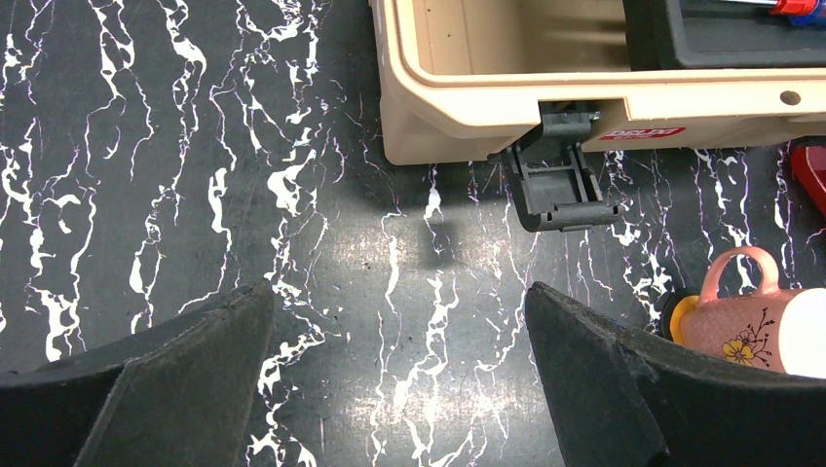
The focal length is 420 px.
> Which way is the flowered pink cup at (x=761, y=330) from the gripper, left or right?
Right, that's it.
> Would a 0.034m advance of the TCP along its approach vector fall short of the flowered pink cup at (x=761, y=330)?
yes
